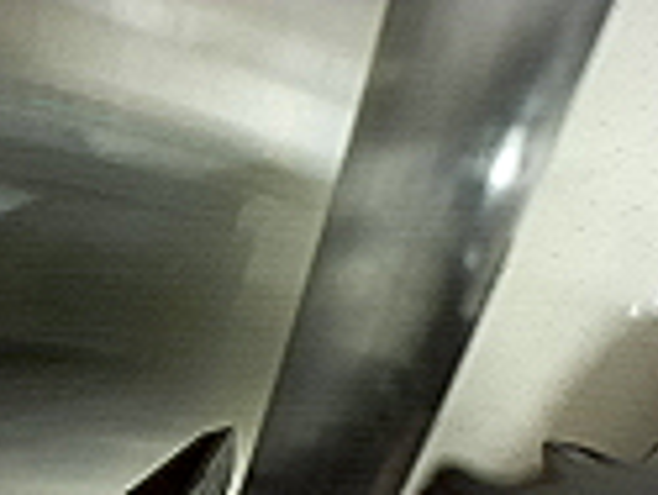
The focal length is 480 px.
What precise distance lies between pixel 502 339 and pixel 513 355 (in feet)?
0.098

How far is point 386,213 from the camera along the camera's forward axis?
9.6cm

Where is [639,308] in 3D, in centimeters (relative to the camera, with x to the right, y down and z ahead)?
(45.3, 8.9, 70.8)

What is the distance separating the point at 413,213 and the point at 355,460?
5.8cm

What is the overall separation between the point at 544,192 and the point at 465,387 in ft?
1.140

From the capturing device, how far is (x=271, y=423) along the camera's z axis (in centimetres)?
10.7

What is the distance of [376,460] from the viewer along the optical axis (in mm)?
110

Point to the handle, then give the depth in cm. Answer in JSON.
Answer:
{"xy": [429, 239], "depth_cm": 9.4}

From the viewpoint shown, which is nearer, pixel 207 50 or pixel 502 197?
pixel 502 197

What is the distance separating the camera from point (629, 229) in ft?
2.288

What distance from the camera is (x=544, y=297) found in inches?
29.65

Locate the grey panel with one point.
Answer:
(71,265)

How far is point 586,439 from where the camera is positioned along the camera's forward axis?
779 millimetres

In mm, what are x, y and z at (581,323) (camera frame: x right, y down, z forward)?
(386, 117, 739)

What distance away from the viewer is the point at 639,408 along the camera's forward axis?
2.373 ft

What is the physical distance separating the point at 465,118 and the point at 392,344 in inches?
1.86

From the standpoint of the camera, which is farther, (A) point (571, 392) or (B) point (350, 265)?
(A) point (571, 392)

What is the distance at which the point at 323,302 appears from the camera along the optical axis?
0.330 feet

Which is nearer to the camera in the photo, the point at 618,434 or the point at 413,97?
the point at 413,97
